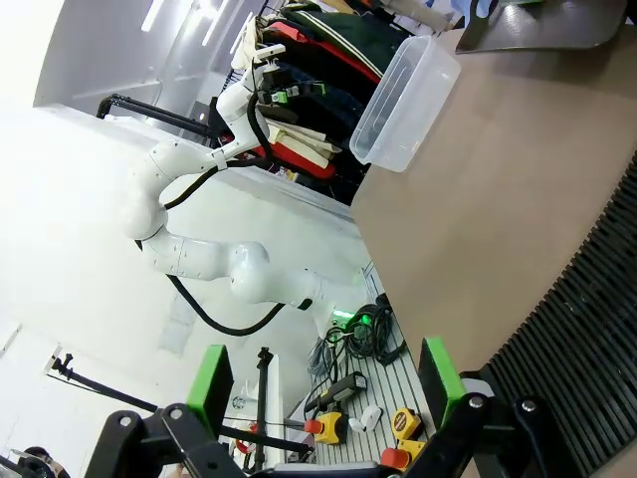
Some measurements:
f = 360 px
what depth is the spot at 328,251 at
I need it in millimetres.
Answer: approx. 2151 millimetres
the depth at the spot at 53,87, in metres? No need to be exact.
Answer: approx. 1.66 metres
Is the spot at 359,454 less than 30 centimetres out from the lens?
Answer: nope
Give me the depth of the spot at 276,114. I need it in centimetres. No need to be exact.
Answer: approx. 186 centimetres
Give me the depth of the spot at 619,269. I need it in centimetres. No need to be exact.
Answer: approx. 25 centimetres
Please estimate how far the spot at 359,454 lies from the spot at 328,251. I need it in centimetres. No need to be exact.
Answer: approx. 148 centimetres
